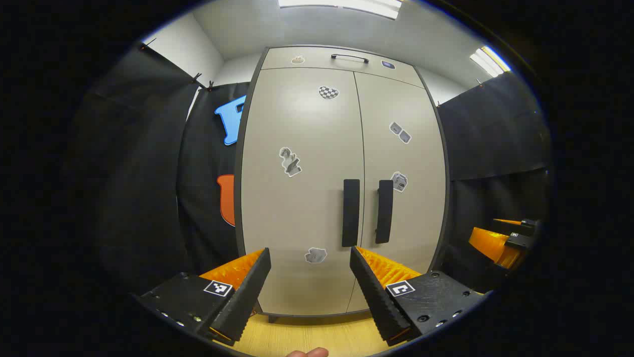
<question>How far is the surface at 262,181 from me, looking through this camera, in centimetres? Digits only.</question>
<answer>28.9</answer>
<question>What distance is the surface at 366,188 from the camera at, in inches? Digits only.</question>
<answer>11.9</answer>
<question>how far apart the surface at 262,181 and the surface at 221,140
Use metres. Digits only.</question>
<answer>0.578</answer>
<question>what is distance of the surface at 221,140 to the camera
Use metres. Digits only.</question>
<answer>0.675</answer>
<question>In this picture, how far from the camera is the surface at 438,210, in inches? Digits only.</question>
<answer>12.0</answer>
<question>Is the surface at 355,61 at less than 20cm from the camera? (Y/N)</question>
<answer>N</answer>
